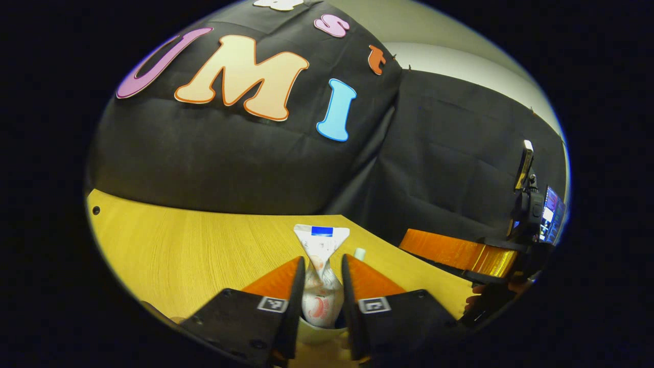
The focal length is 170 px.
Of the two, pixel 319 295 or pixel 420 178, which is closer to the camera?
pixel 319 295

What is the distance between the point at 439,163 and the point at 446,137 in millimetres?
157

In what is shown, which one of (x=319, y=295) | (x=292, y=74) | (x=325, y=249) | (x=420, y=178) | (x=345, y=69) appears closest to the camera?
(x=319, y=295)

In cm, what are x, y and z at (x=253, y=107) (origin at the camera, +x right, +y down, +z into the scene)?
(-20.5, -25.3, 36.4)

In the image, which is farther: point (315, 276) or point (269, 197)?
point (269, 197)

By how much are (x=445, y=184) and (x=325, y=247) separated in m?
0.734

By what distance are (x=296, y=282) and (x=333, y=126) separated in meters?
0.577

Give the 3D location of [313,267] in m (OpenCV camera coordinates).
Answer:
(-0.011, 0.070, 0.114)

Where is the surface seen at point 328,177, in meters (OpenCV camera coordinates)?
(0.003, -0.047, 0.626)

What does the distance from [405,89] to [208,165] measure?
1047mm

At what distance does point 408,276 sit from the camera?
33.3cm

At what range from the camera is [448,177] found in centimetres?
60.9

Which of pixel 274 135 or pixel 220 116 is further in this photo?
pixel 274 135

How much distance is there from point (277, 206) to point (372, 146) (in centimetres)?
51.7

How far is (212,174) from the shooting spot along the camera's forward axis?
1.196 feet

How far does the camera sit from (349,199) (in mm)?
721

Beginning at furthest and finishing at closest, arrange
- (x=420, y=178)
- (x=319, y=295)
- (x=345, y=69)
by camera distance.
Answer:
(x=420, y=178) > (x=345, y=69) > (x=319, y=295)

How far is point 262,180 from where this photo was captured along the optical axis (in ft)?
1.544

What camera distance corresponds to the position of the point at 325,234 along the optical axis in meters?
0.136

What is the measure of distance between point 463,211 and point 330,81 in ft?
2.754

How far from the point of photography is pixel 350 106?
585 mm

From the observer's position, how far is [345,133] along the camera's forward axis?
24.09 inches

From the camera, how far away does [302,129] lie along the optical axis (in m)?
0.492
